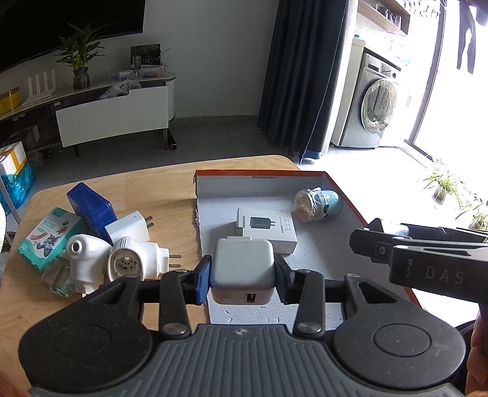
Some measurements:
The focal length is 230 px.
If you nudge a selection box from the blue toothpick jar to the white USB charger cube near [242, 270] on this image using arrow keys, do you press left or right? left
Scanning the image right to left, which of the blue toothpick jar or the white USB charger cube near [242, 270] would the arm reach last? the white USB charger cube
